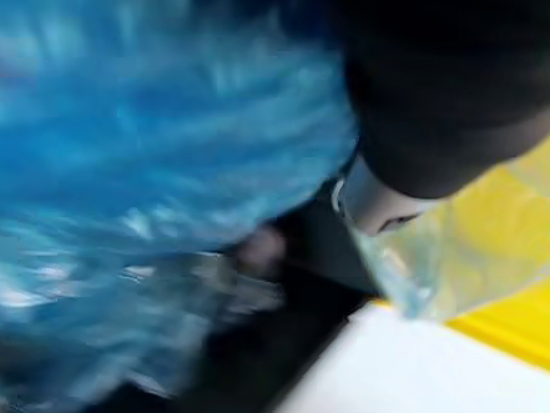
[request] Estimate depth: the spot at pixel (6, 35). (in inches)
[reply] 3 inches
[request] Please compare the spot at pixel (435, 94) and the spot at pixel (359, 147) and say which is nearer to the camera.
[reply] the spot at pixel (435, 94)
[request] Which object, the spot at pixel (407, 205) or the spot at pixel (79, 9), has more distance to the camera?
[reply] the spot at pixel (407, 205)
